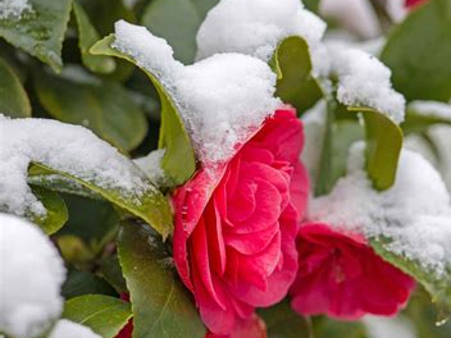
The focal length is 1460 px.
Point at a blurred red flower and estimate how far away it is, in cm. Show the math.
Position in the image: (345, 277)
Edge pixels: (300, 257), (405, 301)
Size in pixels = sqrt((405 - 300)^2 + (301 - 257)^2) = 114 px
Physical size: about 4.4 cm
Depth = focal length * physical size / size in pixels = 1460 * 4.4 / 114 = 56.4 cm
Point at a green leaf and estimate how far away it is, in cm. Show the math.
Position in the image: (168, 127)
Edge pixels: (112, 35), (191, 174)
Size in pixels = sqrt((191 - 112)^2 + (174 - 35)^2) = 160 px
Physical size: about 5.5 cm
Depth = focal length * physical size / size in pixels = 1460 * 5.5 / 160 = 50.2 cm
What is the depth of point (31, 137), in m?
0.48
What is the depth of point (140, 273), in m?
0.49
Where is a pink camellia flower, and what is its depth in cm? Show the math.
Position in the image: (242, 225)
Edge pixels: (209, 328), (283, 108)
Size in pixels = sqrt((283 - 209)^2 + (328 - 108)^2) = 232 px
Physical size: about 7.9 cm
Depth = focal length * physical size / size in pixels = 1460 * 7.9 / 232 = 49.7 cm
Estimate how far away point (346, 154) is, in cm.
60.9
